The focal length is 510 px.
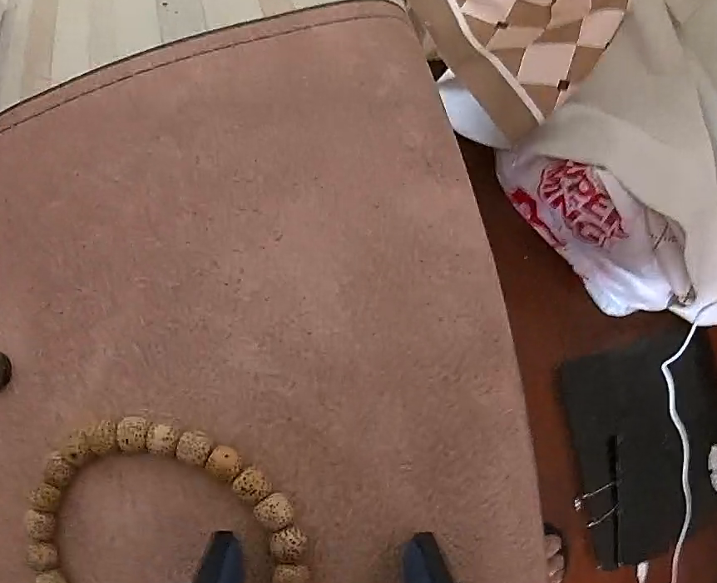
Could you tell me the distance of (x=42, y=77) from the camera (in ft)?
0.542

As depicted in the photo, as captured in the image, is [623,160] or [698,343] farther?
[698,343]

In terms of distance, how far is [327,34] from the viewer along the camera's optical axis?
17.1 centimetres

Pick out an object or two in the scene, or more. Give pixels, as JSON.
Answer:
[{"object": "bead bracelet", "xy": [160, 525]}]

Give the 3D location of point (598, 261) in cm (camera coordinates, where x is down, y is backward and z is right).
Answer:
(-4.6, -53.7, 26.9)

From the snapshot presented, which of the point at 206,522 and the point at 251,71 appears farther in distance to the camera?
the point at 251,71

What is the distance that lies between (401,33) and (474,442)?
14.4 cm

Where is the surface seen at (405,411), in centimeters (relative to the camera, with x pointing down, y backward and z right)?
(3.1, -13.0, 1.2)

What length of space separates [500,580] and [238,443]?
0.260ft

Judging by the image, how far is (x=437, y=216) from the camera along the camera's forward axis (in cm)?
14.8

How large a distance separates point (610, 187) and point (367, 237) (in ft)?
1.309

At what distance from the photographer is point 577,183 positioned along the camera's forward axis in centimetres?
47.0

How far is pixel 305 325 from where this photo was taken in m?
0.136

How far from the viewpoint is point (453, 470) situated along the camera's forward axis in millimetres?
126

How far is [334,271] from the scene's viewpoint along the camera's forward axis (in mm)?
141

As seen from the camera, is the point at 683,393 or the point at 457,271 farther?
the point at 683,393

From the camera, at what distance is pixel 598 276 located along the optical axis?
56.5cm

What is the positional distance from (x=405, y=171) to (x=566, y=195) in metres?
0.388
